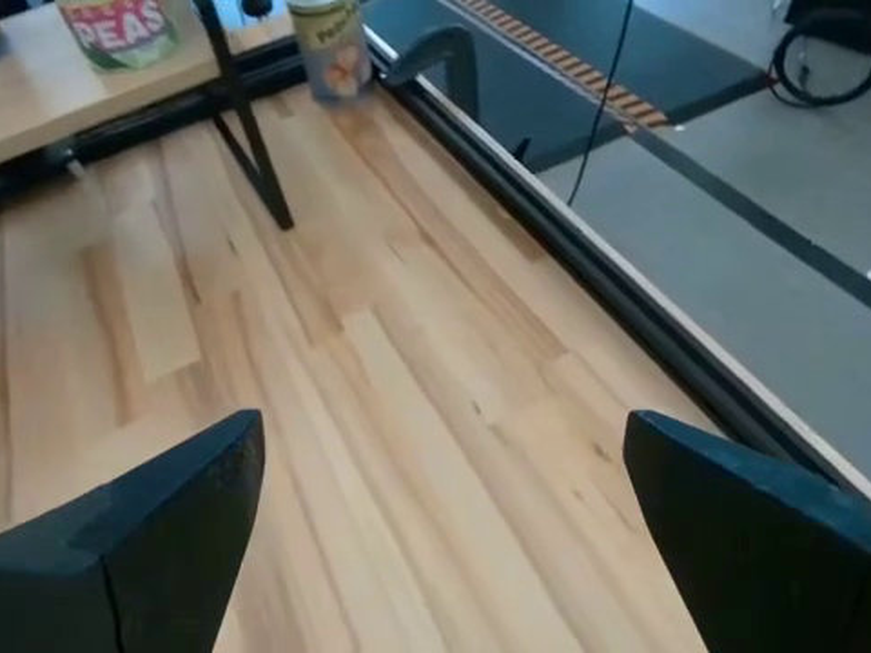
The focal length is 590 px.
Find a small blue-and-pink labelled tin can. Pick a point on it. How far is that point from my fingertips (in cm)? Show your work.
Where the fingertips would meet: pixel (456, 431), depth ≈ 10.9 cm
Small blue-and-pink labelled tin can: pixel (340, 51), depth ≈ 55.0 cm
Forward = object depth − fingertip depth = 55.0 − 10.9 = 44.1 cm
Right of the fingertips ≈ -6.6 cm
Down from the fingertips ≈ -28.1 cm
Total distance = √(forward² + right² + down²) = √(44.1² + (-6.6)² + (-28.1)²) = 52.7 cm
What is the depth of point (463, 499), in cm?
32.4
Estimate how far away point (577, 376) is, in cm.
36.3
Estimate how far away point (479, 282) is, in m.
0.42
